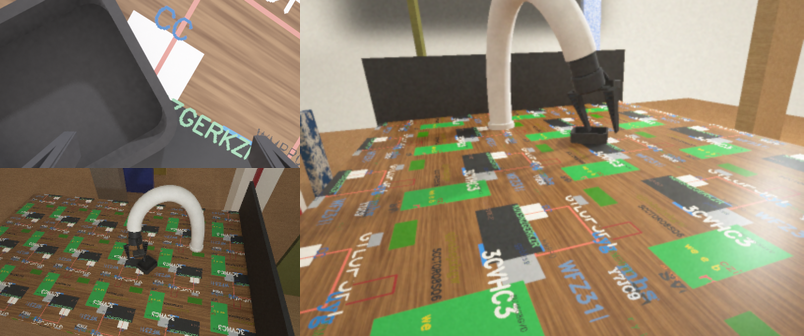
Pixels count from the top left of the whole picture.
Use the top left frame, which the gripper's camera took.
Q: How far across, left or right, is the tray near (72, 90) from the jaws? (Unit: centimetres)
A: 5.4 to the left
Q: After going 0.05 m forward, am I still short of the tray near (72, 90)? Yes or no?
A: no
